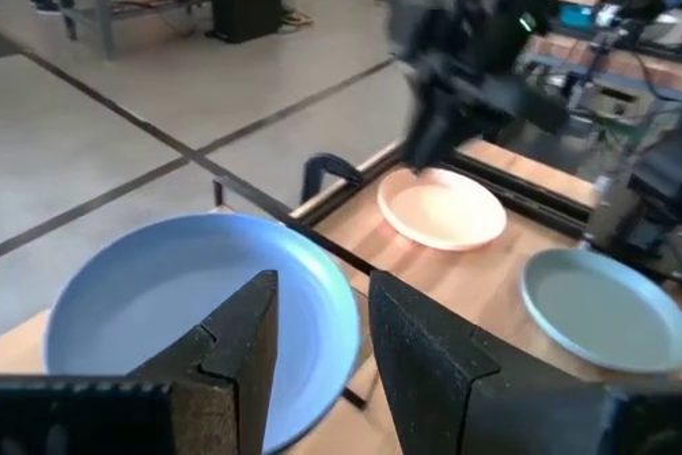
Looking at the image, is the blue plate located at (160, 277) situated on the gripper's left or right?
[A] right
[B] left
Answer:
[B] left
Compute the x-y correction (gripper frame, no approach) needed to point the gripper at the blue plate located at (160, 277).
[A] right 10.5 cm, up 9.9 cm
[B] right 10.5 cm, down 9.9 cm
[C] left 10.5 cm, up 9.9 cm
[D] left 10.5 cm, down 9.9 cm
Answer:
[D] left 10.5 cm, down 9.9 cm
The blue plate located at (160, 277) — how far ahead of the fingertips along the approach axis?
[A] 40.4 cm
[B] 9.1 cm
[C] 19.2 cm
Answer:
[C] 19.2 cm
